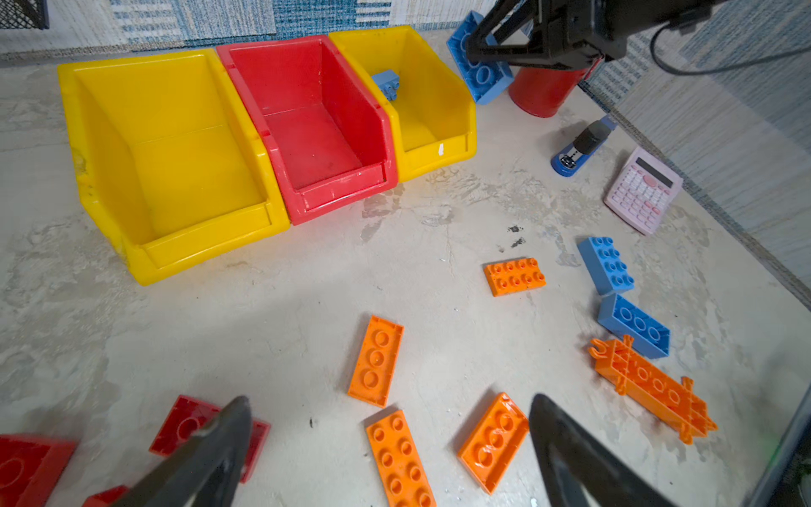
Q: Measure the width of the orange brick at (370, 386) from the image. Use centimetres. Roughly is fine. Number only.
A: 3
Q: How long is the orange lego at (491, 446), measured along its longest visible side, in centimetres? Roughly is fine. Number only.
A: 6
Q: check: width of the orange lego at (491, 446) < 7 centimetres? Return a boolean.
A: true
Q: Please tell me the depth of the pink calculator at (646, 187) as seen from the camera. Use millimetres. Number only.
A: 426
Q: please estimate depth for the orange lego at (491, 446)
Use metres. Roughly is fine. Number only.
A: 0.23
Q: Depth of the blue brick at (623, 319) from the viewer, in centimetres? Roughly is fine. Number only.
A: 30
